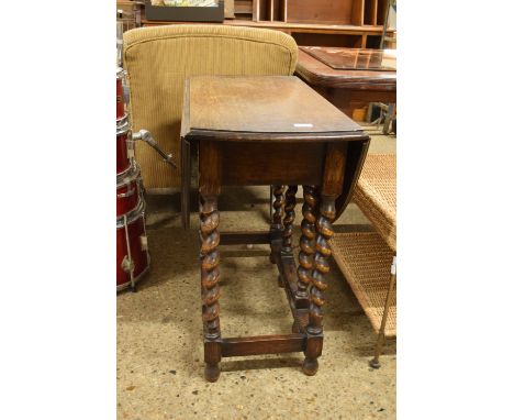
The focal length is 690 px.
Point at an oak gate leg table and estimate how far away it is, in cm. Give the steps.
Location: (278, 159)
Endpoints: (265, 76), (274, 353)
Span in pixels = √((274 − 265)² + (353 − 76)²) = 277 px
Physical span ≈ 77.3 cm
Depth = focal length × physical span ÷ span in pixels = 690 × 77.3 ÷ 277 = 192.6 cm
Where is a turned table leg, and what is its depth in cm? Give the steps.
Location: (211, 284)
Endpoints: (209, 196), (213, 380)
Span in pixels = √((213 − 209)² + (380 − 196)²) = 184 px
Physical span ≈ 53.5 cm
Depth = focal length × physical span ÷ span in pixels = 690 × 53.5 ÷ 184 = 200.6 cm
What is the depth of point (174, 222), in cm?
298.0
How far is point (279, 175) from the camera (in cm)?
187.1
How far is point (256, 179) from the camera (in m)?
1.870
